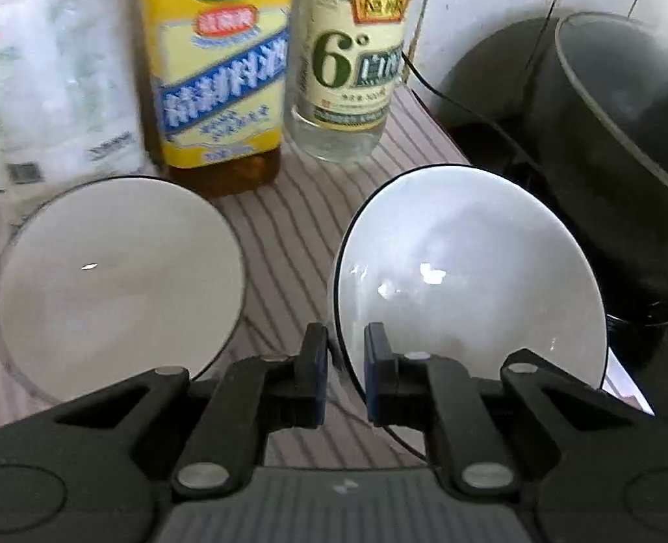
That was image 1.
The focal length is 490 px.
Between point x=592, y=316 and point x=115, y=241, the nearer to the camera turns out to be point x=592, y=316.
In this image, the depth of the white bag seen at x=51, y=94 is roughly 22 centimetres.
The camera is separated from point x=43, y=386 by 17 centimetres.
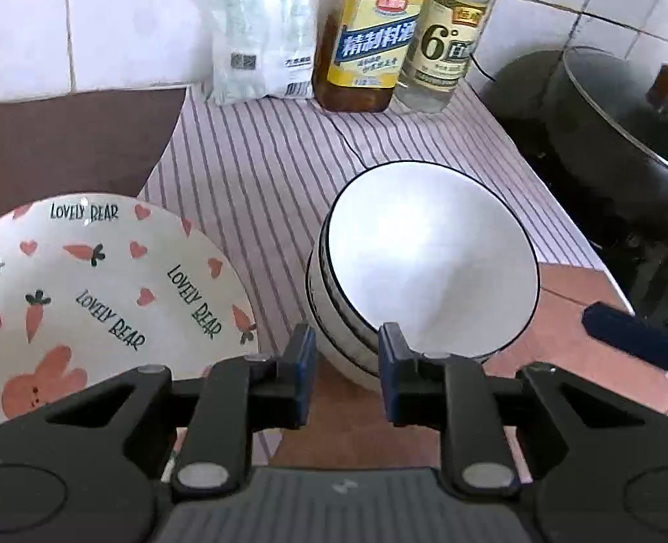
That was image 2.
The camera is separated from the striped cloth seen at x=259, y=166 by 39 centimetres.
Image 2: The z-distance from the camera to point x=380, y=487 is 6 centimetres.
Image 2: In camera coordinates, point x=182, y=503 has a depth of 6 centimetres.
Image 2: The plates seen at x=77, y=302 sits 26 centimetres from the camera.
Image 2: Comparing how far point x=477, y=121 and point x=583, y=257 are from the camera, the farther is point x=477, y=121.
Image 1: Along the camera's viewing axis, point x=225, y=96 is 24 centimetres out.
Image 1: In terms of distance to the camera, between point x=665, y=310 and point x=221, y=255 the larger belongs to point x=665, y=310.
